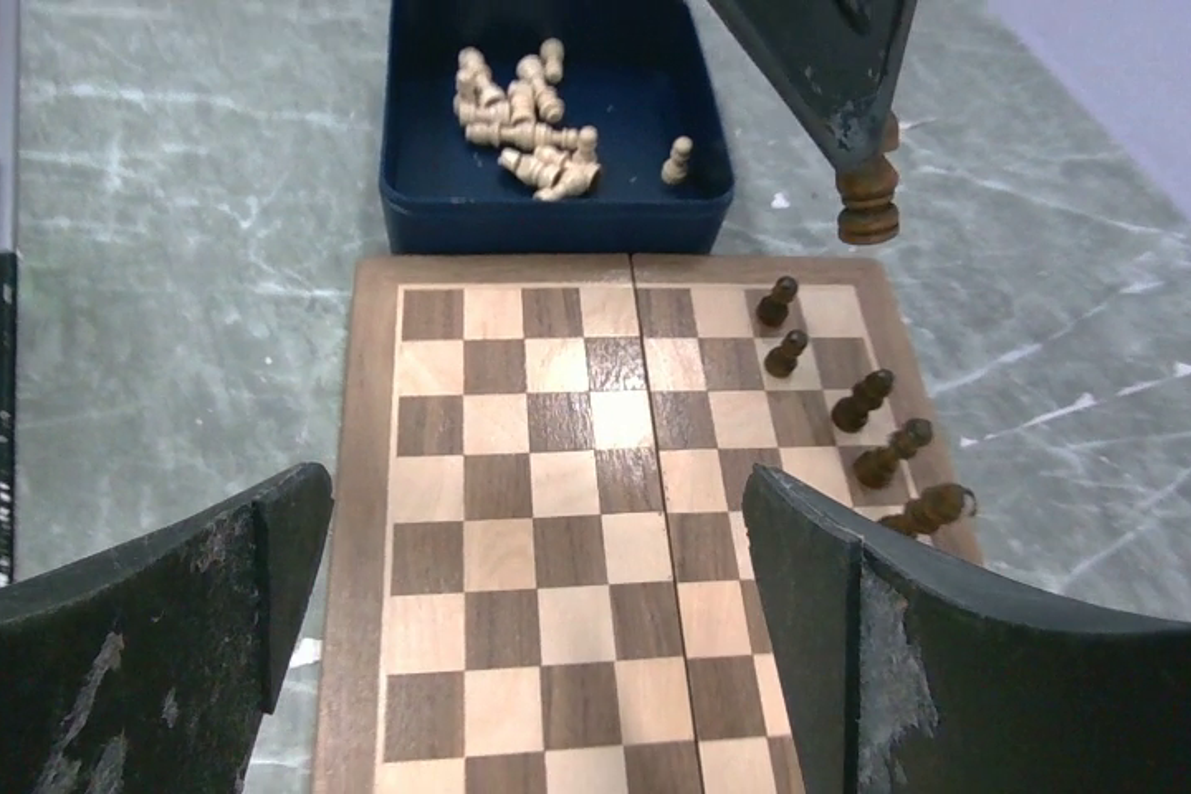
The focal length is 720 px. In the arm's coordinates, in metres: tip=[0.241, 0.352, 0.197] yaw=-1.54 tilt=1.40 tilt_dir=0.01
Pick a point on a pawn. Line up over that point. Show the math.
Pawn: at (851, 412)
Going straight down, the gripper lands at: (512, 640)
Gap right in the image ~ 0.155 m
Gap up in the image ~ 0.103 m
Image right, in the arm's axes = (cos(yaw), sin(yaw)) = (cos(-1.54), sin(-1.54)) = (0.031, -1.000)
Image up, in the arm's axes = (-sin(yaw), cos(yaw)) = (1.000, 0.031)
Move = gap right * image right + gap up * image up = 0.155 * (0.031, -1.000) + 0.103 * (1.000, 0.031) = (0.108, -0.152) m
Target = tip + move = (0.241, 0.352) + (0.108, -0.152) = (0.349, 0.200) m
Distance to move = sqrt(0.108**2 + (-0.152)**2) = 0.186 m
Lined up to begin with (within 0.02 m)? 0.186 >= 0.02, so no
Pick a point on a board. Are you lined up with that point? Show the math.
Board: at (548, 662)
Going straight down, the gripper lands at: (512, 640)
Gap right in the image ~ 0.015 m
Gap up in the image ~ -0.008 m
Image right, in the arm's axes = (cos(yaw), sin(yaw)) = (cos(-1.54), sin(-1.54)) = (0.031, -1.000)
Image up, in the arm's axes = (-sin(yaw), cos(yaw)) = (1.000, 0.031)
Move = gap right * image right + gap up * image up = 0.015 * (0.031, -1.000) + (-0.008) * (1.000, 0.031) = (-0.008, -0.015) m
Target = tip + move = (0.241, 0.352) + (-0.008, -0.015) = (0.233, 0.337) m
Distance to move = sqrt((-0.008)**2 + (-0.015)**2) = 0.017 m
Lined up (within 0.02 m)? 0.017 < 0.02, so yes
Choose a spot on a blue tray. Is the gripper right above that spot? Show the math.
Blue tray: at (636, 86)
Going straight down, the gripper lands at: (512, 640)
Gap right in the image ~ 0.070 m
Gap up in the image ~ 0.367 m
Image right, in the arm's axes = (cos(yaw), sin(yaw)) = (cos(-1.54), sin(-1.54)) = (0.031, -1.000)
Image up, in the arm's axes = (-sin(yaw), cos(yaw)) = (1.000, 0.031)
Move = gap right * image right + gap up * image up = 0.070 * (0.031, -1.000) + 0.367 * (1.000, 0.031) = (0.369, -0.059) m
Target = tip + move = (0.241, 0.352) + (0.369, -0.059) = (0.610, 0.293) m
Distance to move = sqrt(0.369**2 + (-0.059)**2) = 0.374 m
Lined up (within 0.02 m)? 0.374 >= 0.02, so no
